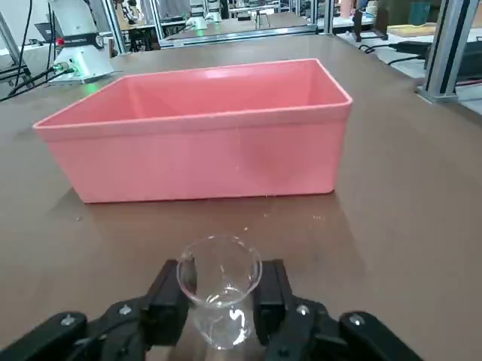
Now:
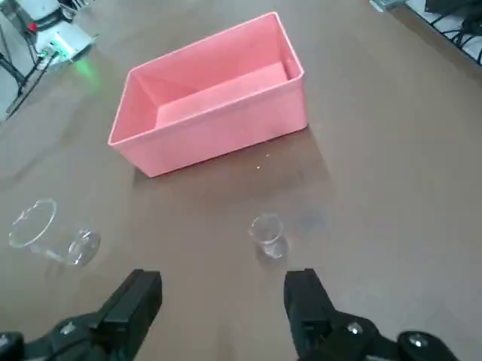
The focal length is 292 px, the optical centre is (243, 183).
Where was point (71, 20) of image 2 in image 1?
[100, 48]
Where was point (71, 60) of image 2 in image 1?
[83, 81]
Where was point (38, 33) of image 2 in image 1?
[63, 49]
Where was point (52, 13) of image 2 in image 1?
[84, 34]
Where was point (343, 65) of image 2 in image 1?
[388, 137]
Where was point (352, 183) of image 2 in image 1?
[411, 296]
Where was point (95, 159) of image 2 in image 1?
[34, 165]
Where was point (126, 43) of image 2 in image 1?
hidden
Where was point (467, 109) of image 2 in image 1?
out of view
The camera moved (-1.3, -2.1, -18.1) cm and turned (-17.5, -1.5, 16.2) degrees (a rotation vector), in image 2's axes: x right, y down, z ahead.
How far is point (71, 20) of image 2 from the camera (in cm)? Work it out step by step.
In image 1: (100, 48)
Lens distortion: small
With the camera's turn undone = (100, 48) rotated by (17.5, 1.5, -16.2) degrees = (32, -20)
Parallax in y = -20 - 20 = -40 px
Pixels from centre = -20 - 183 = -203 px
Depth = (focal length × move down - pixels from centre × move ahead) / parallax = (292 × (-2.1) - (-203) × (-18.1)) / (-40) = (-613.2 - 3674.3) / (-40) = -4287.5 / (-40) = 107.2 cm
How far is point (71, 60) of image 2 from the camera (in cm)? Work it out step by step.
In image 1: (83, 81)
Lens distortion: small
With the camera's turn undone = (83, 81) rotated by (17.5, 1.5, -16.2) degrees = (32, 28)
Parallax in x = 32 - 71 = -39 px
Pixels from centre = 32 - 243 = -211 px
Depth = (focal length × move right - pixels from centre × move ahead) / parallax = (292 × (-1.3) - (-211) × (-18.1)) / (-39) = (-379.6 - 3819.1) / (-39) = -4198.7 / (-39) = 107.7 cm
